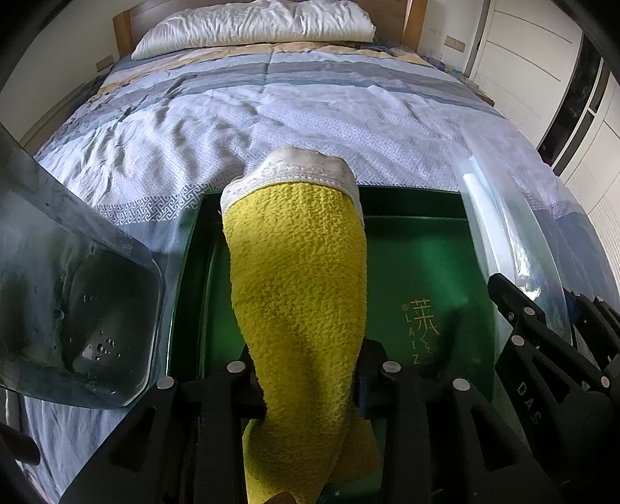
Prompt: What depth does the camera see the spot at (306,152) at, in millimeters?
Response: 110mm

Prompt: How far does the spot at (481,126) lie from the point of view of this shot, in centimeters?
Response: 33.0cm

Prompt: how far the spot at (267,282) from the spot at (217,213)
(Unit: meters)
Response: 0.105m

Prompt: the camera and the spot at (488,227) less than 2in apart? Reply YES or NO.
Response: NO

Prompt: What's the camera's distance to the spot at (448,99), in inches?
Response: 15.5in

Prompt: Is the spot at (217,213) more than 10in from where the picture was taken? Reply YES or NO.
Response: NO

